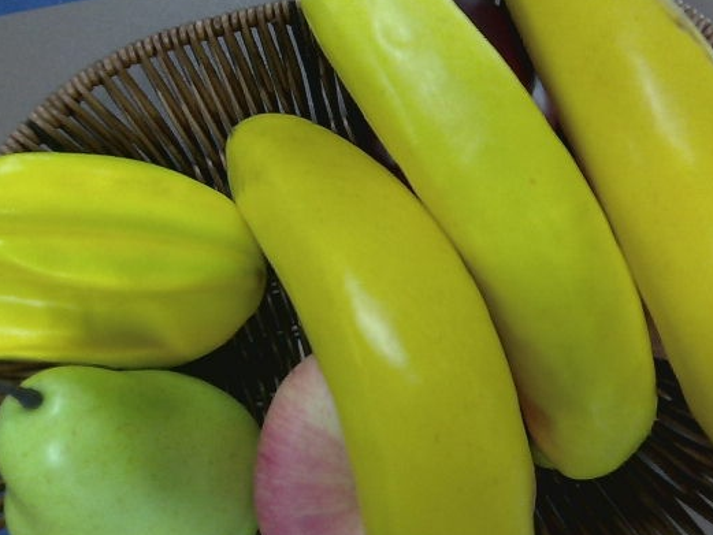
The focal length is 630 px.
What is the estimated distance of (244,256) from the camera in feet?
0.644

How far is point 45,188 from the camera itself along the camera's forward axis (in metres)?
0.187

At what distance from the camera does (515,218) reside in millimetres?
135

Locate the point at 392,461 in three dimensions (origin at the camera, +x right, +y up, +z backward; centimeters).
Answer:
(0.7, -3.9, -12.9)

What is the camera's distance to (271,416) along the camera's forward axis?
18.0 cm

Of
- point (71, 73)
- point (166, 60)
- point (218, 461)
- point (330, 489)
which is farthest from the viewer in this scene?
point (71, 73)

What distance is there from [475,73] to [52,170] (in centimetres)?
12.8

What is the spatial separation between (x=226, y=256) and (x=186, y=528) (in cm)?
7.6

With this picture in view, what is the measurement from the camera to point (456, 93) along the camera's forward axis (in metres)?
0.140

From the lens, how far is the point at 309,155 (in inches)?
6.46

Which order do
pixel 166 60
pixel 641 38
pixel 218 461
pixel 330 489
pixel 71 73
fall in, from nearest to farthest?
pixel 641 38
pixel 330 489
pixel 218 461
pixel 166 60
pixel 71 73

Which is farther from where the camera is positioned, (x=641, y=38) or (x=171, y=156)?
(x=171, y=156)

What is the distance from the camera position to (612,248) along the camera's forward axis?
141 mm

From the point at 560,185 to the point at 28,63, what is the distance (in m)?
0.246

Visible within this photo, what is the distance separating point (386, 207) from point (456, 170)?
0.019m

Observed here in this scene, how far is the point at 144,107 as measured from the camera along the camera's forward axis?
9.41 inches

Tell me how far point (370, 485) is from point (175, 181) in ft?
0.379

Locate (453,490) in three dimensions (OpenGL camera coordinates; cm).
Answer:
(1.9, -4.4, -12.5)

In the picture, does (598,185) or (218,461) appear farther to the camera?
(218,461)

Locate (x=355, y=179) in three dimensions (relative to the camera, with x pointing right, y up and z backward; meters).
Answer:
(0.000, 0.022, -0.155)

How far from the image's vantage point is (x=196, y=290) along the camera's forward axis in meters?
0.190

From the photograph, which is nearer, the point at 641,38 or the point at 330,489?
the point at 641,38

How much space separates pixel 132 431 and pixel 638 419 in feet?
0.421
